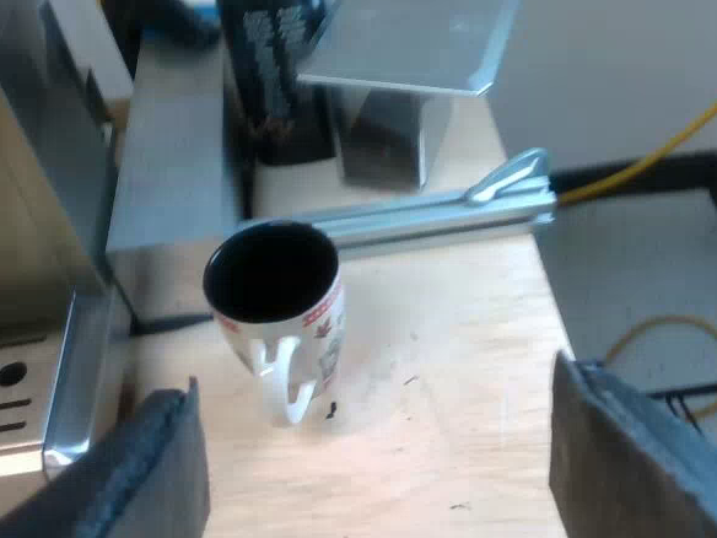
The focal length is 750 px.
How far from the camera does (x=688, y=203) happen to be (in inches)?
70.83

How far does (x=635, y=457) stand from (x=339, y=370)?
432 mm

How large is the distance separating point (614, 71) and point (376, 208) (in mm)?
1086

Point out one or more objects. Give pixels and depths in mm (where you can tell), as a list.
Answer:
- tabletop [449, 364]: 508 mm
- white mug [280, 308]
- metal rail [449, 210]: 564 mm

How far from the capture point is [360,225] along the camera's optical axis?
569 mm

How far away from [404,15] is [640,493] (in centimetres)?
50.8

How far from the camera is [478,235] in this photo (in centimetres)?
57.9

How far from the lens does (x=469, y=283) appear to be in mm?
556

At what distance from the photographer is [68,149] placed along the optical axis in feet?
1.595

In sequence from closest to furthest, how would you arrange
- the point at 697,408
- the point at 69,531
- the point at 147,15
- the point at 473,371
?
1. the point at 69,531
2. the point at 473,371
3. the point at 147,15
4. the point at 697,408

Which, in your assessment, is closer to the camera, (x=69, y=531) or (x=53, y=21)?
(x=69, y=531)

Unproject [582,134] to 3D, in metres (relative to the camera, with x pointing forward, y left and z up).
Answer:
(1.592, -0.472, 0.284)

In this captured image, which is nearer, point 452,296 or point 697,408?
point 452,296

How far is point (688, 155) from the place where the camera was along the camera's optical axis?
68.74 inches

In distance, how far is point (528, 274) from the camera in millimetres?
555

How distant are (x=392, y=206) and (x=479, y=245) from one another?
0.074m

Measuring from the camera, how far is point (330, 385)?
0.506 meters

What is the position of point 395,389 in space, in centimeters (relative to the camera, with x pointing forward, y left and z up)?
(49.8, -2.5, -8.1)
